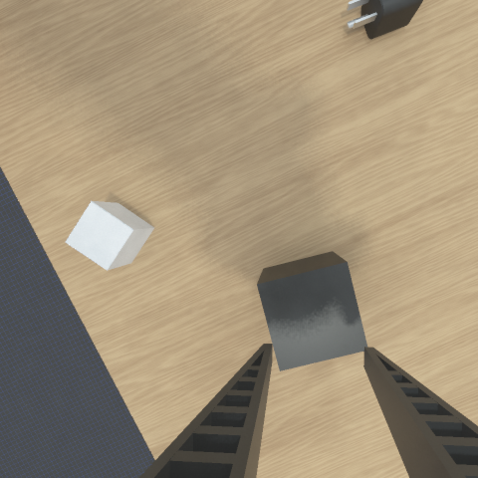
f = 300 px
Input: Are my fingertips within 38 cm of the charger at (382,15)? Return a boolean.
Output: true
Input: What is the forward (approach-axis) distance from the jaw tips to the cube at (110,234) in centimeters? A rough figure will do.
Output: around 5 cm
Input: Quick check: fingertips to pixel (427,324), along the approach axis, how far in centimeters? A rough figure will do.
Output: around 10 cm
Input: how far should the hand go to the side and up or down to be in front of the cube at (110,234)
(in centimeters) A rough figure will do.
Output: left: 14 cm / up: 6 cm
